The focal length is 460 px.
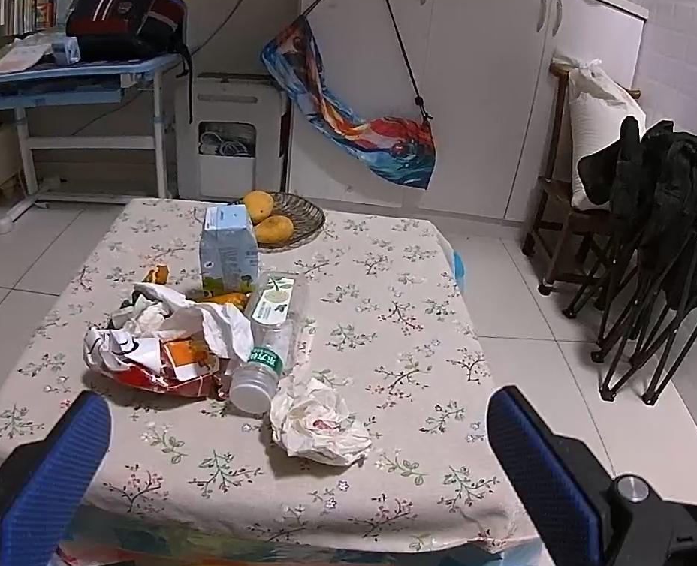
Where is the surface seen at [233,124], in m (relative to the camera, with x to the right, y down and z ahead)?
(-0.362, -0.512, 1.390)

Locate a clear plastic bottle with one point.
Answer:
[270, 349]

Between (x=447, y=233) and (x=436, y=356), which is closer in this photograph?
(x=436, y=356)

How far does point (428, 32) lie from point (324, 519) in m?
1.351

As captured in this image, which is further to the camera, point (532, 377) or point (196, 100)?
point (196, 100)

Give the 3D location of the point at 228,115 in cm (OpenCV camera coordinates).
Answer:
(-37.4, -53.3, 136.4)

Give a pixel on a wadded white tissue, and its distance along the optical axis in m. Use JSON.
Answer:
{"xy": [318, 424], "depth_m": 0.360}

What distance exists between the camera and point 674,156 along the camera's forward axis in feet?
2.862

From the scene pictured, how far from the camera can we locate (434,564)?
1.267 ft

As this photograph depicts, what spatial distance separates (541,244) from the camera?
4.878 ft

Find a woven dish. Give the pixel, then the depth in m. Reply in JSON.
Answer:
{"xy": [300, 221], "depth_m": 0.665}

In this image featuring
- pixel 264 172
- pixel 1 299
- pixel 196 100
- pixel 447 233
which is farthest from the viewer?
pixel 447 233

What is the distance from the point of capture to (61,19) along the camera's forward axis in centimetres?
119.3

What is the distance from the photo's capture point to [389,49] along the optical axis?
127.5 cm

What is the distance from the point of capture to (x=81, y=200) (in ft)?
5.034

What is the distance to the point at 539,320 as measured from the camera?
1.287 m

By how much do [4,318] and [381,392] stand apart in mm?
1099

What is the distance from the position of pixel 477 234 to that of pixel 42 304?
4.810ft

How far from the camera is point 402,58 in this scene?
1.292 metres

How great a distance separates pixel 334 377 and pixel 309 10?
1175 millimetres
